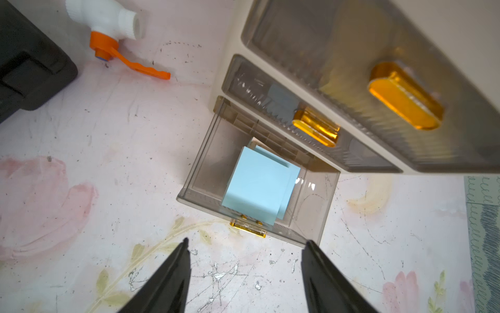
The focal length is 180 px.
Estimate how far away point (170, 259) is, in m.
0.08
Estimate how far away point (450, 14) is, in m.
0.07
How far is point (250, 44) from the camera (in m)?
0.12
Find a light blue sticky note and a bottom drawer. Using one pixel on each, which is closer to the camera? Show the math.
Light blue sticky note: at (259, 179), depth ≈ 23.5 cm
Bottom drawer: at (233, 128), depth ≈ 28.2 cm
Compare the depths: 23.5 < 28.2
Answer: light blue sticky note
